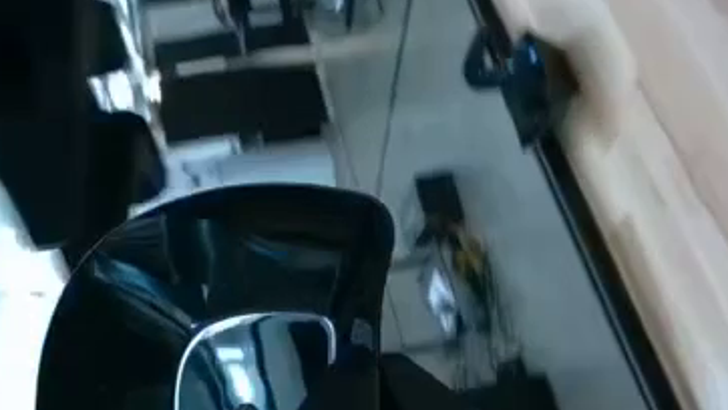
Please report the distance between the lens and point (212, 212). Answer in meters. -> 0.132 m
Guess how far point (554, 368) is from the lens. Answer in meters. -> 2.741 m
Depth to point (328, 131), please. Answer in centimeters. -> 592.0 cm
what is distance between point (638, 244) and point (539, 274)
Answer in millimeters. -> 2280 mm
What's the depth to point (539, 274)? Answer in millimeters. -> 2744 mm
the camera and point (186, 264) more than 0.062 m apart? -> yes
